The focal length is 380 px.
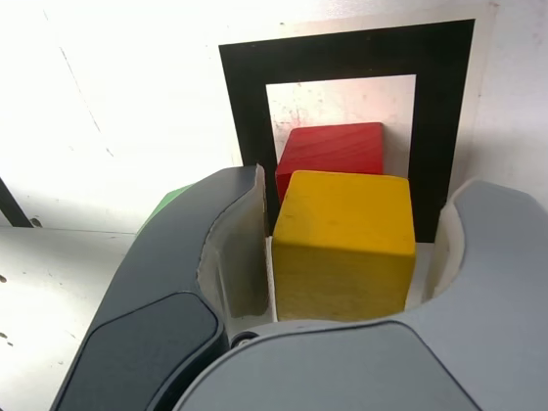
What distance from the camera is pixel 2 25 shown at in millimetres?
176

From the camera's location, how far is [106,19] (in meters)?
0.163

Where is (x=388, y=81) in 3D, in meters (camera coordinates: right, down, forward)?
(0.046, -0.050, 0.156)

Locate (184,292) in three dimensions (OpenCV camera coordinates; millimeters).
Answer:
(-18, 17, 75)

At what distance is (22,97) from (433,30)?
20.2cm

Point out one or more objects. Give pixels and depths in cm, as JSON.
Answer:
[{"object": "yellow cube", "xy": [345, 243], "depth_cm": 10.9}, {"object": "red cube", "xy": [334, 149], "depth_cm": 15.6}]

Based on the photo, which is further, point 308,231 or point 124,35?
point 124,35

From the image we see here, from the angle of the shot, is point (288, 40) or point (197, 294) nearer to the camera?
point (197, 294)

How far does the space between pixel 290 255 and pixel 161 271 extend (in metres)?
0.045

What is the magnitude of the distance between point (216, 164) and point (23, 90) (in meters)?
0.110

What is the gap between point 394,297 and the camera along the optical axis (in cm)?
11.3

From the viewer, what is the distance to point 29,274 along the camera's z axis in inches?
12.07

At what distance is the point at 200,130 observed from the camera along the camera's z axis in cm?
18.8

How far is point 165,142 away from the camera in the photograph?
0.645ft

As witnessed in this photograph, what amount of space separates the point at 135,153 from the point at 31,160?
75mm

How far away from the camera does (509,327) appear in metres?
0.060

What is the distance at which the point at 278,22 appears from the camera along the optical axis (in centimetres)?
15.0

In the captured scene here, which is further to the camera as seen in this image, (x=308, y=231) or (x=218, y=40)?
(x=218, y=40)
